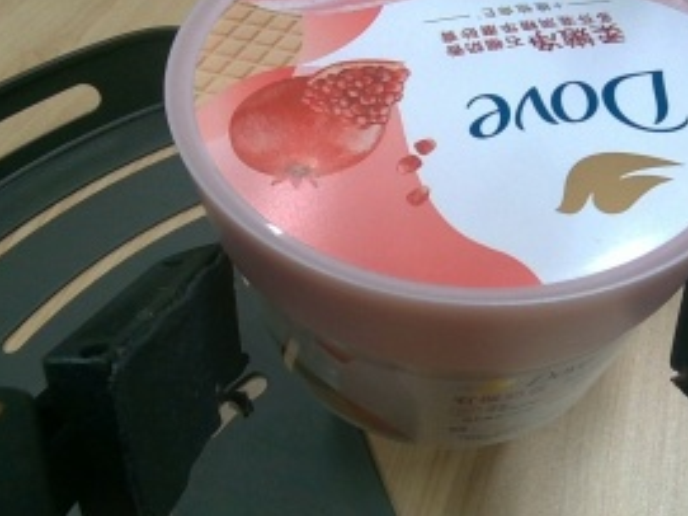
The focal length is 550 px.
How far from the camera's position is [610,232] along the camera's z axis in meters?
0.060

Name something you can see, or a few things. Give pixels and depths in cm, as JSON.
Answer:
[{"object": "tub", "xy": [465, 169], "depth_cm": 6.7}]

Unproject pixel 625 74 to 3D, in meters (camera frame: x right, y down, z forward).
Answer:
(0.040, -0.026, 0.073)

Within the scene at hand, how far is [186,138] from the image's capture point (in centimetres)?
7.5

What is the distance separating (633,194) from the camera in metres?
0.063

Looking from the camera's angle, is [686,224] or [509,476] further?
[509,476]

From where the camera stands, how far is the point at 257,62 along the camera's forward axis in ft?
0.265

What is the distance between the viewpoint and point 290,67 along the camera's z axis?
80 mm

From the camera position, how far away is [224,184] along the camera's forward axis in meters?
0.070

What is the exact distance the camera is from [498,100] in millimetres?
73

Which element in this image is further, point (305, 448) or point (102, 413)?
point (305, 448)

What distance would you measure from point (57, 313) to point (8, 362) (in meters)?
0.021

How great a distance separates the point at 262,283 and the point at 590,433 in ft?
0.430

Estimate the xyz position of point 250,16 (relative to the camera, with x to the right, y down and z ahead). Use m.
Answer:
(-0.014, -0.037, 0.086)

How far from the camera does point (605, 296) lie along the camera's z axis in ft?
0.191

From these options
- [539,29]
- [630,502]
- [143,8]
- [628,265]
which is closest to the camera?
[628,265]

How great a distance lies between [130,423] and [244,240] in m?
0.025

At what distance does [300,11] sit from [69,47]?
27.1cm
